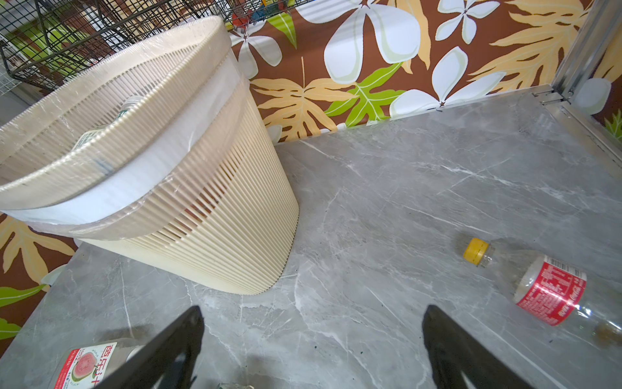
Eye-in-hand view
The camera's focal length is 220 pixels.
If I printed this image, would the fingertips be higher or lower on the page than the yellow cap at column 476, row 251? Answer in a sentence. The fingertips are lower in the image.
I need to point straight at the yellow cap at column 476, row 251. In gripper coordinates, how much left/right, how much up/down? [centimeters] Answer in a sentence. The alignment correction needed for the yellow cap at column 476, row 251 in the end effector's frame is 20.4 centimeters to the right and 9.1 centimeters down.
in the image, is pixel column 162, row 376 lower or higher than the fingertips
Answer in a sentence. In the image, pixel column 162, row 376 appears lower than the fingertips.
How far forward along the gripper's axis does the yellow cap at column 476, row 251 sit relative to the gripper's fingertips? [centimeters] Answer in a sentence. The fingertips would come level with the yellow cap at column 476, row 251 after a forward move of 15.0 centimeters.
